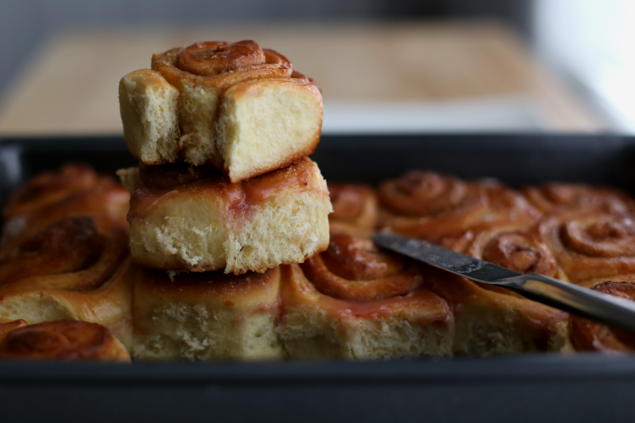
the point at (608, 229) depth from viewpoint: 0.379 metres
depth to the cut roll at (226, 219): 0.321 metres
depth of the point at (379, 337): 0.342 metres
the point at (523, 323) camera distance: 0.339 metres
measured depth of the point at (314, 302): 0.344 metres
